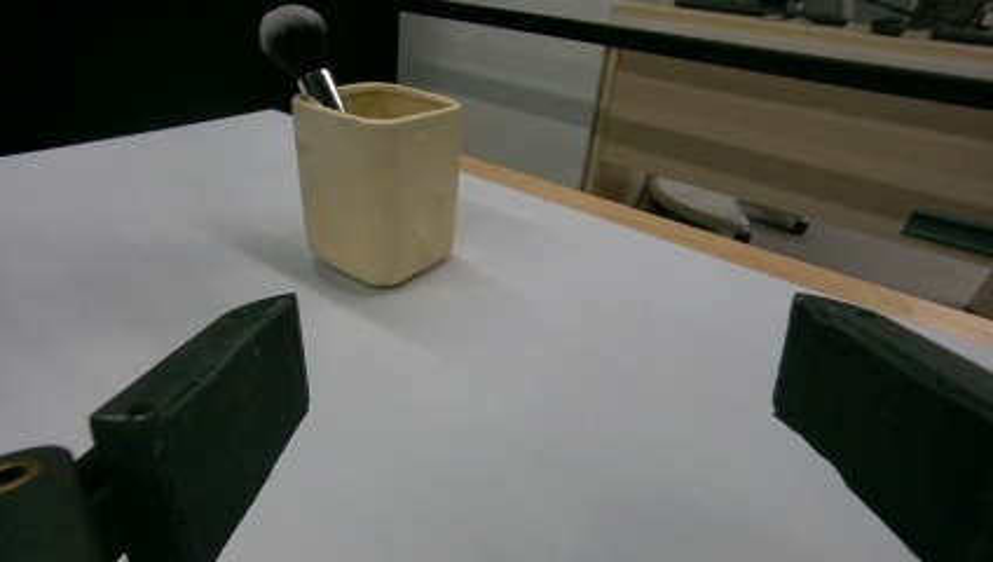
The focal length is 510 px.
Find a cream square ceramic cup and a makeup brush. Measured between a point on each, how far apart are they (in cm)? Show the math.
Cream square ceramic cup: at (378, 151), depth ≈ 27.3 cm
Makeup brush: at (291, 29), depth ≈ 27.9 cm
Difference across the image ≈ 8.5 cm
Depth difference = 27.9 − 27.3 = 0.6 cm
Distance = √(difference across the image² + depth difference²) = √(8.5² + 0.6²) = 8.5 cm
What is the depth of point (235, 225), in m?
0.381
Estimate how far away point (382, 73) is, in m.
1.520
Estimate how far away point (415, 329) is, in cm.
29.4
